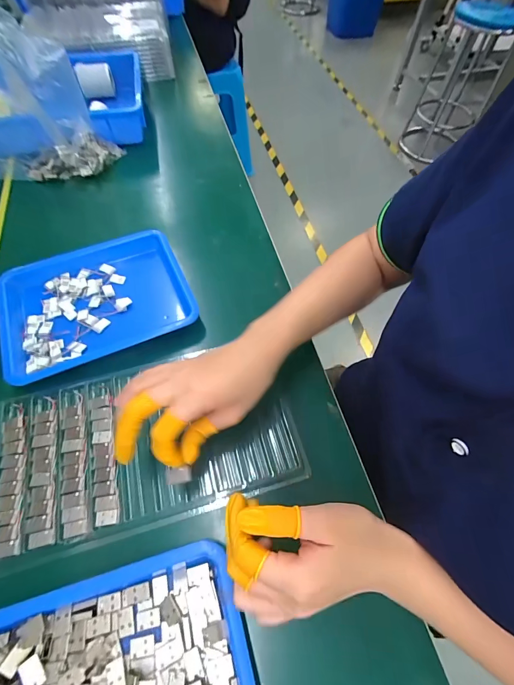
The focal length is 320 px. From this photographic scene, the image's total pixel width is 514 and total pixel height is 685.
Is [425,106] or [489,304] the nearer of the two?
[489,304]

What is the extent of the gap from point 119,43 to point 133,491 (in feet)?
2.725

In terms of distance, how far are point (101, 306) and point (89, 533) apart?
25.2 centimetres

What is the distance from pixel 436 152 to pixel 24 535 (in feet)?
7.771

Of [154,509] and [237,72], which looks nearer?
[154,509]

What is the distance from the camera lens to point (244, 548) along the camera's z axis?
0.216m

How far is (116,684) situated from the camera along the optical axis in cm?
22.6

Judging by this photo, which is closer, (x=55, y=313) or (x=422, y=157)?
(x=55, y=313)

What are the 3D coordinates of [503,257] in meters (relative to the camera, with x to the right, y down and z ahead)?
(0.141, -0.049, 0.185)

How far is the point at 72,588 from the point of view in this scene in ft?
0.821

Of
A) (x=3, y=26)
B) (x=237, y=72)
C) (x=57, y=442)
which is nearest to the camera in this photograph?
(x=57, y=442)

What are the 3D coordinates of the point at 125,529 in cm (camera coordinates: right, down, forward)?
(-11.8, 16.8, 28.7)

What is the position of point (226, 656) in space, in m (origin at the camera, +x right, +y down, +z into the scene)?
(-0.023, 0.234, 0.238)

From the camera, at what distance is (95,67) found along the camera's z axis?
62.8 centimetres

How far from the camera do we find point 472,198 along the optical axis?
8.12 inches

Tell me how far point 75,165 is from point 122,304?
294mm

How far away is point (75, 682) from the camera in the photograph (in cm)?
22.7

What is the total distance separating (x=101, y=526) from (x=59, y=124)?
0.548 metres

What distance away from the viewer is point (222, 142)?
2.032 feet

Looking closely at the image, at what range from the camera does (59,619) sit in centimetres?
24.3

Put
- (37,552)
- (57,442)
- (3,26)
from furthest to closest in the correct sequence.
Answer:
1. (3,26)
2. (57,442)
3. (37,552)

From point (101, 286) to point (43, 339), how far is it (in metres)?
0.096

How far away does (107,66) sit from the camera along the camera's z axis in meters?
0.633
